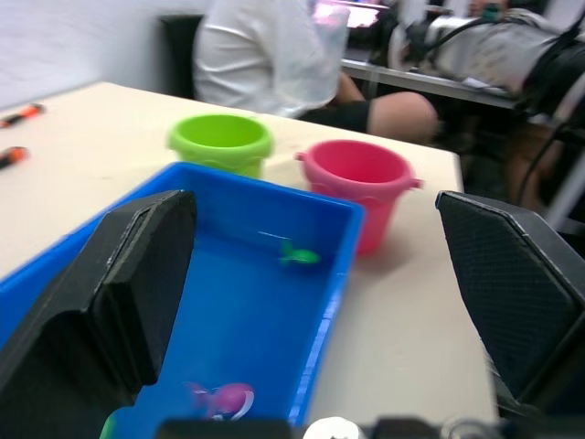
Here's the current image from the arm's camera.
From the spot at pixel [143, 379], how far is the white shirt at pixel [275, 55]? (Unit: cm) 90.6 centimeters
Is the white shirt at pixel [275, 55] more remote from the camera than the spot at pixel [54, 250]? yes
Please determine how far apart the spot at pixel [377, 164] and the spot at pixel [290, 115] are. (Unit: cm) 48.9 centimeters
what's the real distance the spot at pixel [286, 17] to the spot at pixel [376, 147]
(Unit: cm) 59.0 centimeters
